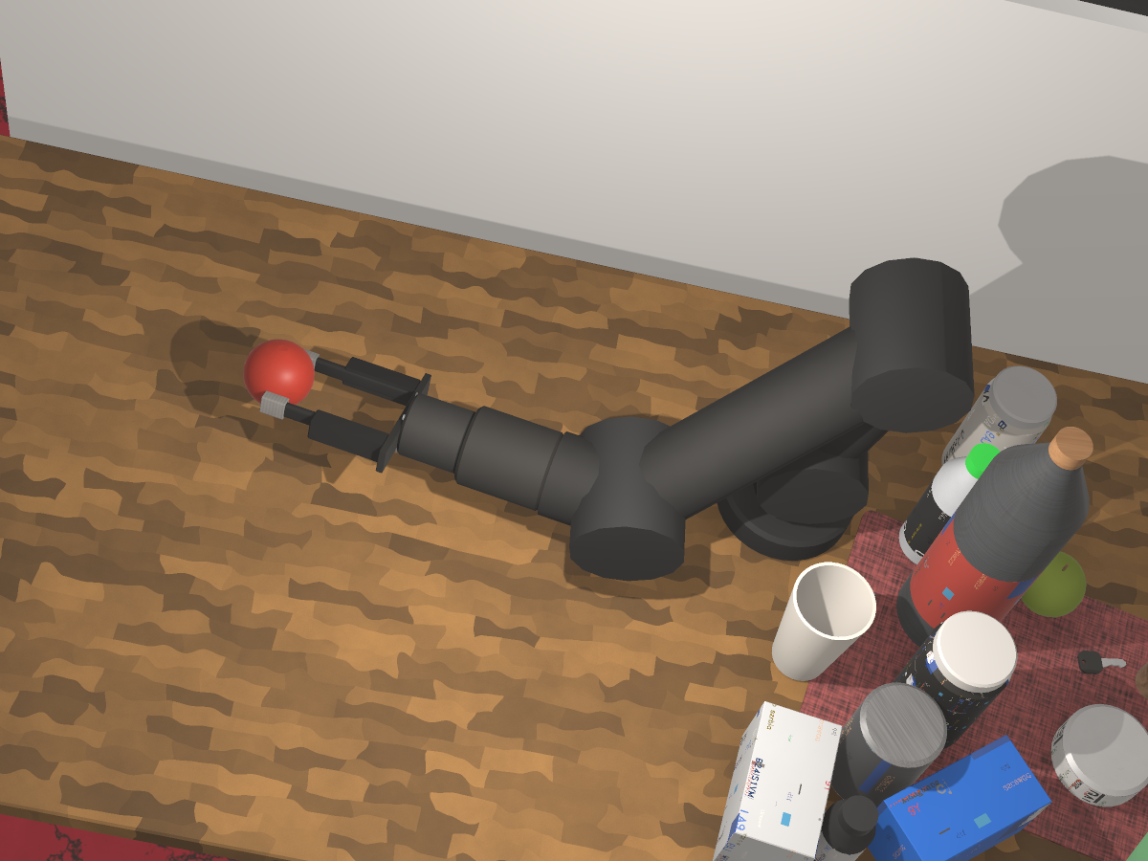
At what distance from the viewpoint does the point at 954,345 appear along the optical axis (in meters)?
1.53

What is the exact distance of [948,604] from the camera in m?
1.68

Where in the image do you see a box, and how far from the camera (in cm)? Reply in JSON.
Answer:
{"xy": [779, 787], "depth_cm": 157.3}

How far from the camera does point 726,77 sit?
1.79m

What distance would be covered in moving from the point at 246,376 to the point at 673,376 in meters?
0.42

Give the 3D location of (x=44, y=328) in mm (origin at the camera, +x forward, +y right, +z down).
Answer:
(1766, -481, -92)

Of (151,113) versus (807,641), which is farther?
(151,113)

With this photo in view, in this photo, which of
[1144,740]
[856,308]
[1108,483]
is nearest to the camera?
[856,308]

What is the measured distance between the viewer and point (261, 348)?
1657 mm

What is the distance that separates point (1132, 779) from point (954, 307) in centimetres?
45.5

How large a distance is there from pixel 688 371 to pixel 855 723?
0.42 m

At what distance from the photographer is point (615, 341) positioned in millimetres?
1864

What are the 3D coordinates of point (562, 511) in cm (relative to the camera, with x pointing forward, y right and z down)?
(163.2, -1.0, 6.8)

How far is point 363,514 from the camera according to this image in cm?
172.5

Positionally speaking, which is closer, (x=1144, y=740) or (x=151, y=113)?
(x=1144, y=740)

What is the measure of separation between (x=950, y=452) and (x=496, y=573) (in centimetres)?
44.9

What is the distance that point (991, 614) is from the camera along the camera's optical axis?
167.2cm

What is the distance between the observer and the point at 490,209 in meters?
2.01
